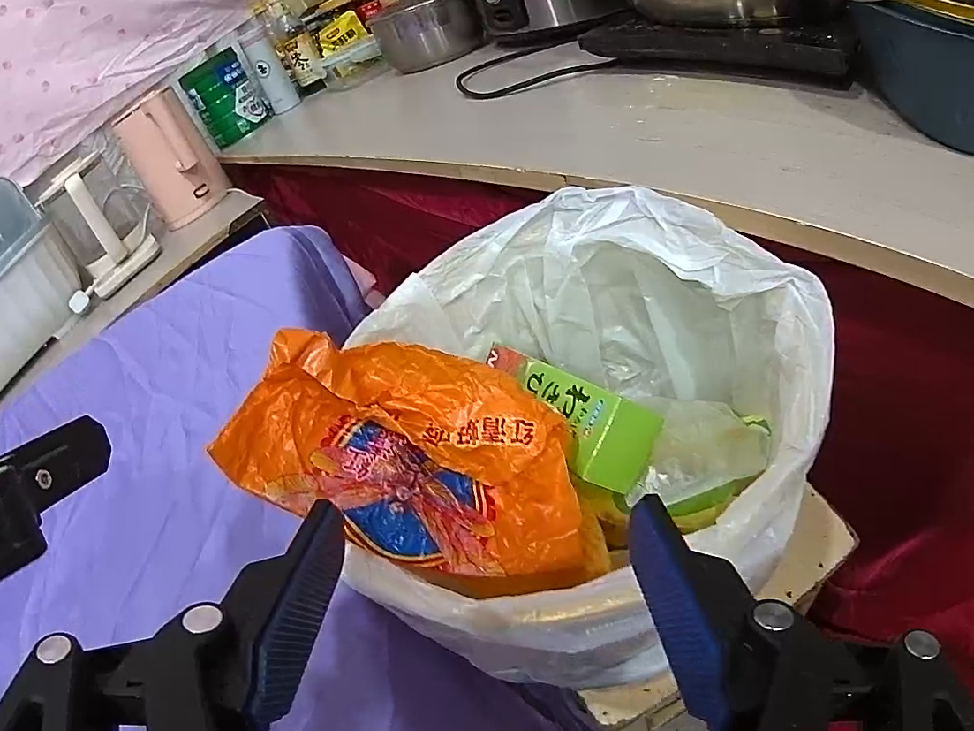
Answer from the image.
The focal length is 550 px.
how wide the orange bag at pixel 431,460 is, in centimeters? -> Roughly 8.8 cm.
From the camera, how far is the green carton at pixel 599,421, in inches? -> Estimated at 9.1 in.
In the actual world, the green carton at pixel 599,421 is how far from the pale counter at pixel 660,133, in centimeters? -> Roughly 24.6 cm in a straight line.
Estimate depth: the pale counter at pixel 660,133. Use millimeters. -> It's roughly 358 mm from the lens.
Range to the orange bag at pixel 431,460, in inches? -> Maybe 8.6 in.
